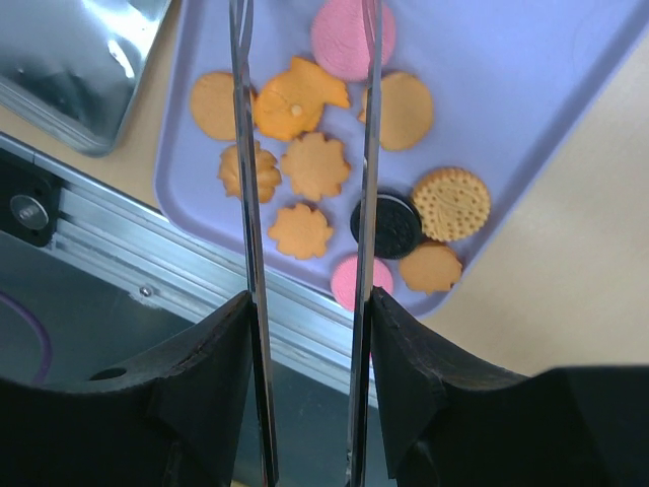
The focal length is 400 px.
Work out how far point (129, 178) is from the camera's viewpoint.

Point (129, 178) sits about 29.0 cm away.

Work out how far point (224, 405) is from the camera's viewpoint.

Point (224, 405) sits about 10.1 cm away.

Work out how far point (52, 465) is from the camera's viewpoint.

Point (52, 465) sits about 4.4 cm away.

